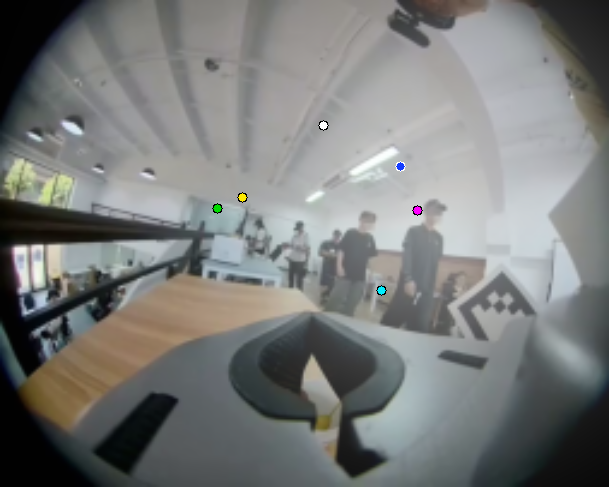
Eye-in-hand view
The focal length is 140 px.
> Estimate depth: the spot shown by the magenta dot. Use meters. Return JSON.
{"estimate_m": 2.78}
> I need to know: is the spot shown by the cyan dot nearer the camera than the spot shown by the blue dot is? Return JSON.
{"estimate": false}
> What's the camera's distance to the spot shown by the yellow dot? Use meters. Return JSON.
{"estimate_m": 5.21}
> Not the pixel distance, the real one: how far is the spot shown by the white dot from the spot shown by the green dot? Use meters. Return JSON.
{"estimate_m": 5.02}
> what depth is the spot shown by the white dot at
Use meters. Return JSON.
{"estimate_m": 2.35}
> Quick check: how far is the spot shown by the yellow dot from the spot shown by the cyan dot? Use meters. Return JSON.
{"estimate_m": 5.70}
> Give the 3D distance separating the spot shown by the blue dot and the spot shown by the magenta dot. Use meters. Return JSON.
{"estimate_m": 1.06}
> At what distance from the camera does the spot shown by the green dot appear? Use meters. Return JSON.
{"estimate_m": 5.25}
